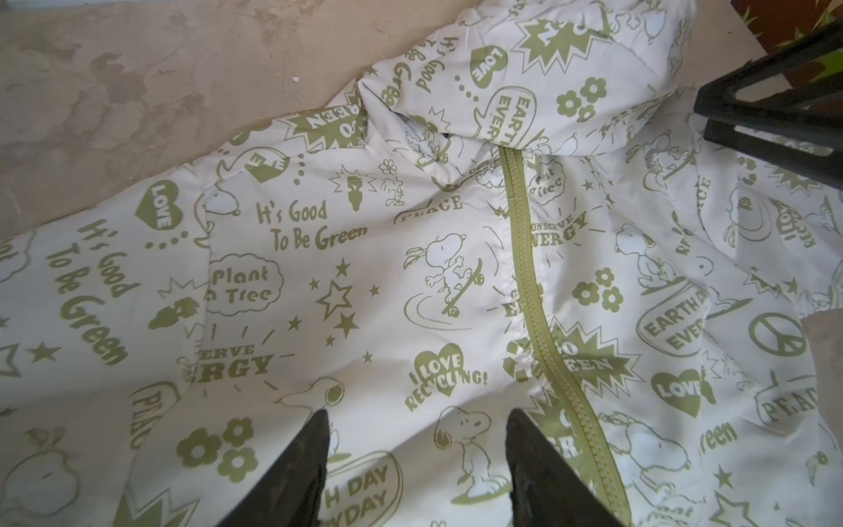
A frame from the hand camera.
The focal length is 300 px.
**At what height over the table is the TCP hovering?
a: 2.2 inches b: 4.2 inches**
b

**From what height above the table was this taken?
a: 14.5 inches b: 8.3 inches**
b

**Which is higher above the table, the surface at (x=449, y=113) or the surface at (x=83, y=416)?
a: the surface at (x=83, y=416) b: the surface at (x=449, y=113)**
b

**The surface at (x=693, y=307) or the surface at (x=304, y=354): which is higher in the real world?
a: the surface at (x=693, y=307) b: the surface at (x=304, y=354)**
a

